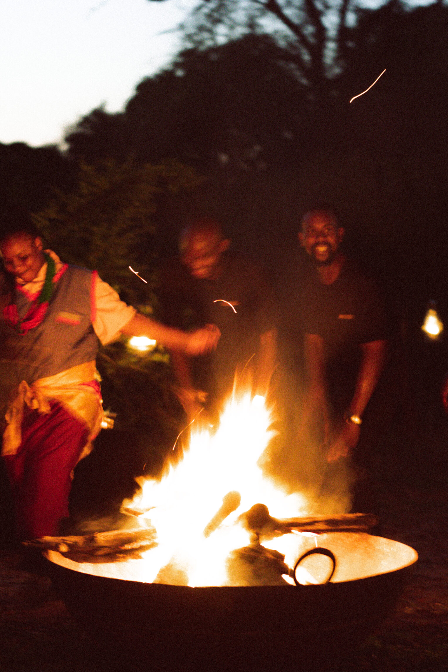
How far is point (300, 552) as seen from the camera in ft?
12.4

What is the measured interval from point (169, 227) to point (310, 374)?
3.26 metres

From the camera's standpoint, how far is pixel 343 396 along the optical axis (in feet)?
15.2

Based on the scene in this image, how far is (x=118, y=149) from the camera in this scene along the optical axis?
13.1 m

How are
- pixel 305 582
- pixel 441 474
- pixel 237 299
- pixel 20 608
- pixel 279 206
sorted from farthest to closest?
1. pixel 279 206
2. pixel 441 474
3. pixel 237 299
4. pixel 20 608
5. pixel 305 582

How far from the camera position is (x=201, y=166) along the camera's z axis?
13273 mm

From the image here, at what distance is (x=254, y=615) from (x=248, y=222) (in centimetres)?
828

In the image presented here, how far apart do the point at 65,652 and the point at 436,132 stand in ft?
34.2

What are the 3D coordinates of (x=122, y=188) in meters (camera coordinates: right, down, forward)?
(-0.83, -1.21, 6.80)

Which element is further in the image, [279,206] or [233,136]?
[233,136]

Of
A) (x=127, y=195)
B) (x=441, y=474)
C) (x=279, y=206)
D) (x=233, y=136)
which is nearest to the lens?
(x=127, y=195)

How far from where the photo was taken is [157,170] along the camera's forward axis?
22.8ft

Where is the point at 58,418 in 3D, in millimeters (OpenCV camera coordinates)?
(-725, 359, 3602)

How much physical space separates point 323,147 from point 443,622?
1016 centimetres

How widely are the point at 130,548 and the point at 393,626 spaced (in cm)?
156

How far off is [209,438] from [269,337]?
908 millimetres

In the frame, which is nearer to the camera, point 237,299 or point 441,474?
point 237,299

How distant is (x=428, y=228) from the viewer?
35.6 feet

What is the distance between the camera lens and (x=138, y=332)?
3720 mm

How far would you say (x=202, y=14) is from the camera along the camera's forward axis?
537 inches

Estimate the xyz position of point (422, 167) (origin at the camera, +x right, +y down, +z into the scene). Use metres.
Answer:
(2.67, -2.26, 11.18)

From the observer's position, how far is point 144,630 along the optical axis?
9.33 ft

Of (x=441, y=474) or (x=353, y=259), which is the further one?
(x=441, y=474)
